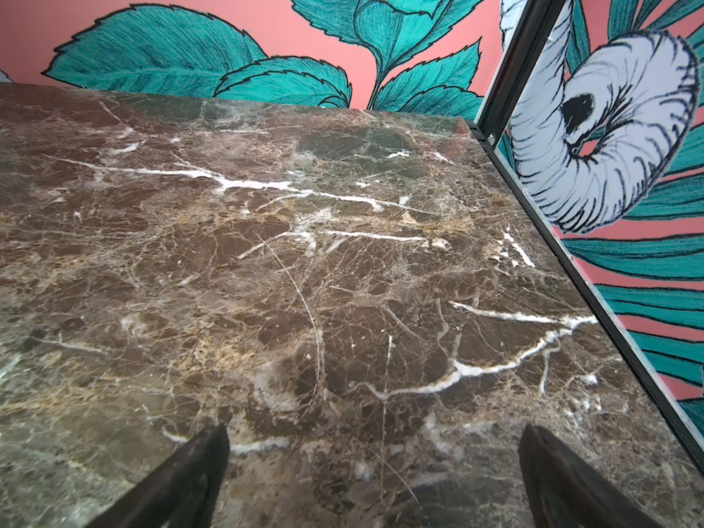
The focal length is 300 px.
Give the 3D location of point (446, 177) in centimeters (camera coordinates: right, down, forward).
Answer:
(10.1, -8.6, 31.0)

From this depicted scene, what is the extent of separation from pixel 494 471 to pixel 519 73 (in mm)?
437

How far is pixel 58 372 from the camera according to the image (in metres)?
0.161

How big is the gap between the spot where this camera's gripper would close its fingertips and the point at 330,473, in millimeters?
67

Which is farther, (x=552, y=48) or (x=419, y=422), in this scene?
(x=552, y=48)

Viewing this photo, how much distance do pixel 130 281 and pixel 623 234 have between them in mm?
416

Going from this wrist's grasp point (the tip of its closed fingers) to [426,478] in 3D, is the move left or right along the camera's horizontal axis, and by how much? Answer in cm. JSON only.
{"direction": "right", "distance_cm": 3.1}

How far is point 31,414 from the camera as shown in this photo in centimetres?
14.9

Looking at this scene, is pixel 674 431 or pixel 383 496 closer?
pixel 383 496

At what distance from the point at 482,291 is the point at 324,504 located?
0.544ft

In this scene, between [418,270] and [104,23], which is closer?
[418,270]

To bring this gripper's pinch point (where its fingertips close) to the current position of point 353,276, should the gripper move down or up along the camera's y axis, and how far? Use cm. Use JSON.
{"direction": "up", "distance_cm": 4.4}

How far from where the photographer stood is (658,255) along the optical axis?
0.805 ft

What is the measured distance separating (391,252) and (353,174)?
3.89 inches

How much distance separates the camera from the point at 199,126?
0.311 metres

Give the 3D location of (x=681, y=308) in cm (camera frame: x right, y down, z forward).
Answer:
(27.7, 3.5, 22.8)

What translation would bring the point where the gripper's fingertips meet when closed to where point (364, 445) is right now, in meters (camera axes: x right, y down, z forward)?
(0.000, 0.035, 0.058)

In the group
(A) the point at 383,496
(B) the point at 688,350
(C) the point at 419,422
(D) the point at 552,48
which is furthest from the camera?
(D) the point at 552,48

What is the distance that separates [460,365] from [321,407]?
8.9cm

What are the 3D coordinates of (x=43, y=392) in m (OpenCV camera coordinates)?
(-0.152, 0.059, 0.155)

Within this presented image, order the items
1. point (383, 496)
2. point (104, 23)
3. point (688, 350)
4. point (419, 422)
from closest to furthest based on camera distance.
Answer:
point (383, 496)
point (419, 422)
point (688, 350)
point (104, 23)

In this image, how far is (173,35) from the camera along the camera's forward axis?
0.336m

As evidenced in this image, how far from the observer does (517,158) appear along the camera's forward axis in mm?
412

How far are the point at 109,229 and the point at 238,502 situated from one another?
19.3 cm

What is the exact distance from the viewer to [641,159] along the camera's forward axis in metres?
0.259

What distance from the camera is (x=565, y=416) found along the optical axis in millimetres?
169

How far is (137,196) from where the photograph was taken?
0.799ft
